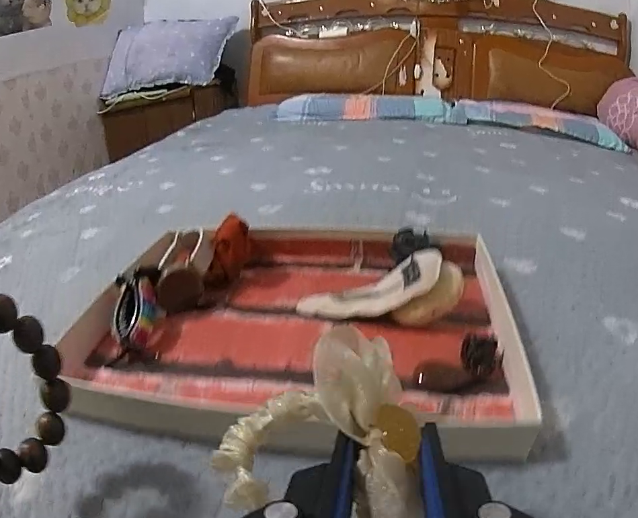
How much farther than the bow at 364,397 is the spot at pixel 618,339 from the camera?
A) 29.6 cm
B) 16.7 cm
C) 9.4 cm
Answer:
B)
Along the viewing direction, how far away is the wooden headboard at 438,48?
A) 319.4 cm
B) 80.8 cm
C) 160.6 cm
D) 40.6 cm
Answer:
C)
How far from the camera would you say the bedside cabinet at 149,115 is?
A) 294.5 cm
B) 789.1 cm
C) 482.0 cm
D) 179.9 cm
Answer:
D)
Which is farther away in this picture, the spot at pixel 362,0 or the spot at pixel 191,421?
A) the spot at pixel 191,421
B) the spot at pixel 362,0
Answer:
B)
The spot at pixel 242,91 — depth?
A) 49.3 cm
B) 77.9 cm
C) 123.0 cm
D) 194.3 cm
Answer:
D)
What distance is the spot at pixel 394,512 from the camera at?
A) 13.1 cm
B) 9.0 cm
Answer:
B)
